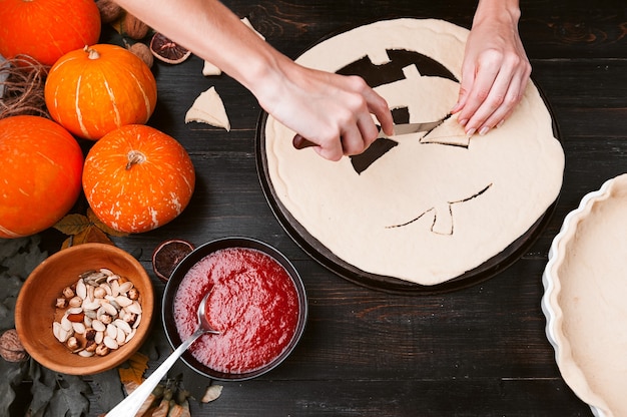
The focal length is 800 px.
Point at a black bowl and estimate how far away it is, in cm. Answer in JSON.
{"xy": [196, 259], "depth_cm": 86.0}
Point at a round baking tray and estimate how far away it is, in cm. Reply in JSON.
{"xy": [385, 280], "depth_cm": 88.1}
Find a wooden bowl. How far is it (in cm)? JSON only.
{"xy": [47, 311], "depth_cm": 84.9}
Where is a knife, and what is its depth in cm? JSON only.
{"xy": [398, 131], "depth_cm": 92.8}
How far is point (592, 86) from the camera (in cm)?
98.6
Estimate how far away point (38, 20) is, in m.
0.910
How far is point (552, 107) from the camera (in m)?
0.971
